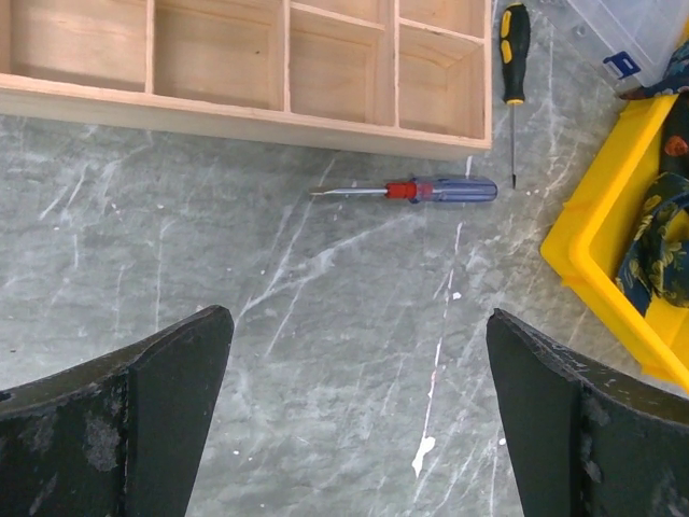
For this image, determine the depth of the spot at pixel [665, 394]. -> 78 mm.
Tell me how far into the scene the spot at pixel [273, 159] sits, measured from the camera. -> 335 mm.
What's the depth to the spot at pixel [590, 304]? -> 434 mm.
What distance is the spot at pixel [277, 431] from the camera at? -> 335 mm.
